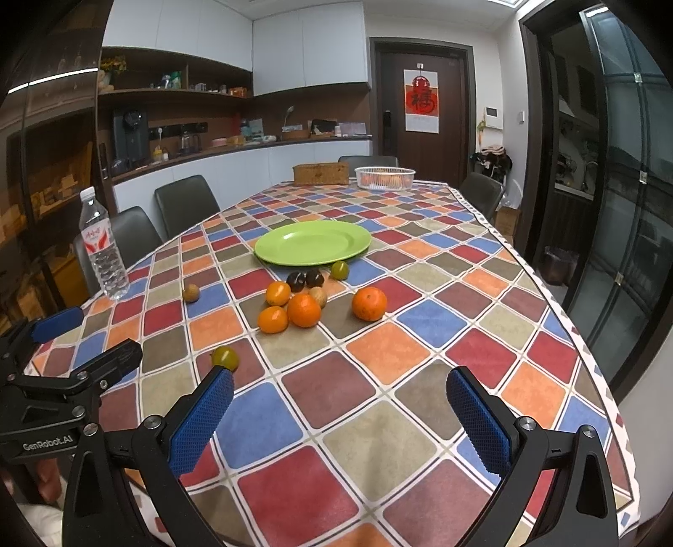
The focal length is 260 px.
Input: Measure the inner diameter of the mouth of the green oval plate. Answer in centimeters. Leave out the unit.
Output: 19.0
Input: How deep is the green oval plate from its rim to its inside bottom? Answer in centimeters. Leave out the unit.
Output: 1.5
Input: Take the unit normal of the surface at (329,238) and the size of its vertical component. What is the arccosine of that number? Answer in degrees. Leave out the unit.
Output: 6
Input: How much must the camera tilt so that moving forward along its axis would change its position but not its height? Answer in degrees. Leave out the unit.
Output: 29
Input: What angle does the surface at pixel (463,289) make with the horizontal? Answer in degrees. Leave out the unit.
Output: 0
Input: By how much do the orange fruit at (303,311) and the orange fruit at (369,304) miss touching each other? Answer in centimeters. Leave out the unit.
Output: 3.7
